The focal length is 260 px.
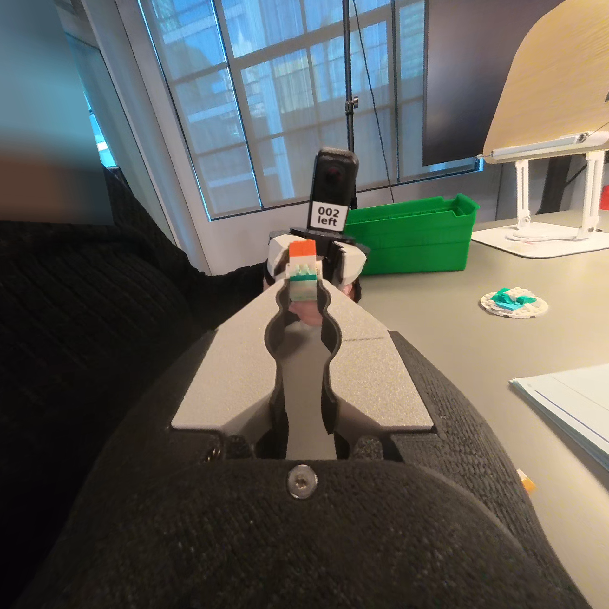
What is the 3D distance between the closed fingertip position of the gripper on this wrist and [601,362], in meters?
0.263

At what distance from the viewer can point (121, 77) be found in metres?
2.388

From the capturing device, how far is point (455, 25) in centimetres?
108.2

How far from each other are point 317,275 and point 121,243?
24.2 centimetres

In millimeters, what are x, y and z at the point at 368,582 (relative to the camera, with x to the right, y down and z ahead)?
(10, 42, 39)

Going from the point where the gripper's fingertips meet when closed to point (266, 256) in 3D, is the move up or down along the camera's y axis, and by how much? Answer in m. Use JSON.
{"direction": "up", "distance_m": 0.588}

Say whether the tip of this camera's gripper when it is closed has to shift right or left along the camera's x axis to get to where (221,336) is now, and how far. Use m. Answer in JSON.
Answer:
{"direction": "left", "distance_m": 0.030}

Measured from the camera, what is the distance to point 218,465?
53 mm

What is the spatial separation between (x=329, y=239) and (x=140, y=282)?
0.198m

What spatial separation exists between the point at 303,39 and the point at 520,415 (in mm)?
3297

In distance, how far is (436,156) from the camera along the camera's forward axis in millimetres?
1304

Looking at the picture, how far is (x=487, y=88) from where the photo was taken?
1147 mm

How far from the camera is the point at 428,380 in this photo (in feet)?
0.248

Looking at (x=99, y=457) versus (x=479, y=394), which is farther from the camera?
(x=479, y=394)

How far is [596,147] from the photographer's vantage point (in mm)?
359

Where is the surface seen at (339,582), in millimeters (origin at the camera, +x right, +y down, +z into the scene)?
(5, 42, 39)

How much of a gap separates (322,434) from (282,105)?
10.447 feet

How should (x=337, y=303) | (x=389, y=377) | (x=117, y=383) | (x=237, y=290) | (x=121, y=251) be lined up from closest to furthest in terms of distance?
(x=389, y=377)
(x=337, y=303)
(x=117, y=383)
(x=121, y=251)
(x=237, y=290)

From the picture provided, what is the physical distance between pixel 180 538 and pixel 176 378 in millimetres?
42

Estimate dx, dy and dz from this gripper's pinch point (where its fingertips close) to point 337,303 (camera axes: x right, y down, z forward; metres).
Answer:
(0.015, 0.013, -0.042)

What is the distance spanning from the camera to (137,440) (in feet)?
0.201

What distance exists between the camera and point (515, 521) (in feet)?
0.157

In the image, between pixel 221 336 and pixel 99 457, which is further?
pixel 221 336

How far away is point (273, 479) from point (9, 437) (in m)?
0.196

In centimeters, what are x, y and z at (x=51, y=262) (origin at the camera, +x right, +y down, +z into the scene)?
(-19.9, -3.3, 20.1)

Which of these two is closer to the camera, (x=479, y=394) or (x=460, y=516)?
(x=460, y=516)

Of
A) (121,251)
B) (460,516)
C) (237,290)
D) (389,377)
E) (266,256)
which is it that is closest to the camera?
(460,516)
